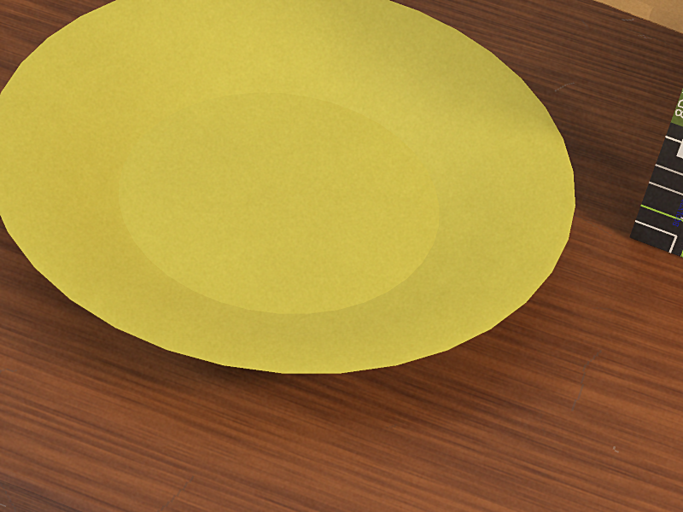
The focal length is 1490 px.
What's the distance from my viewpoint to the point at [182, 162] in inches? Answer in a sentence.
Answer:
The point at [182, 162] has a depth from the camera of 17.8 inches.
How far does the plate located at [283, 179] lie from the point of view of this shot in inches? Answer in a sentence.
Answer:
Seen from the camera, the plate located at [283, 179] lies at a depth of 17.8 inches.
Estimate the real-world distance between the point at [458, 311] and the plate located at [283, 179]. Measure in inches. Answer in a sentence.
Answer:
The estimated distance from the plate located at [283, 179] to the point at [458, 311] is 3.1 inches.
What is the distance between the point at [486, 115] and the point at [531, 172], measured point to point in inches? Answer in a sentence.
Answer:
The distance of the point at [486, 115] from the point at [531, 172] is about 1.2 inches.
How far is the point at [59, 115] from the point at [182, 162] in inches? Answer in a sentence.
Answer:
The 3D distance between the point at [59, 115] and the point at [182, 162] comes to 1.5 inches.
Range to the point at [626, 459] in inches? Answer in a sentence.
Answer:
The point at [626, 459] is at a depth of 15.6 inches.
camera to the point at [674, 266] distance pls
Measure in inches. Answer in a sentence.
Answer:
The distance between the lens and the point at [674, 266] is 17.8 inches.
